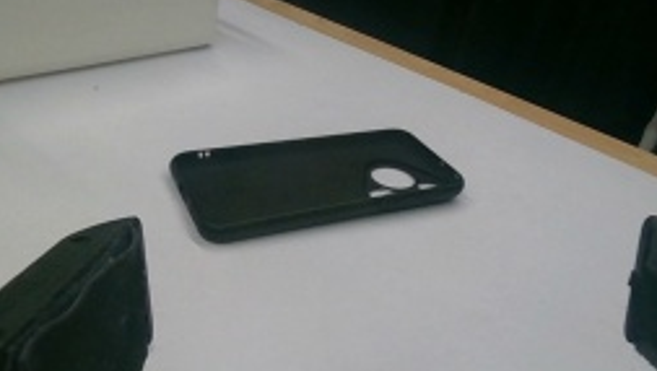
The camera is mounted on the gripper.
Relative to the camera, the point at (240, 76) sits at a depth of 463mm.
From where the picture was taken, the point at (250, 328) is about 236mm away.
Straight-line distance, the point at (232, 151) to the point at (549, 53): 1508mm.
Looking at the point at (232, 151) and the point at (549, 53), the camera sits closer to the point at (232, 151).
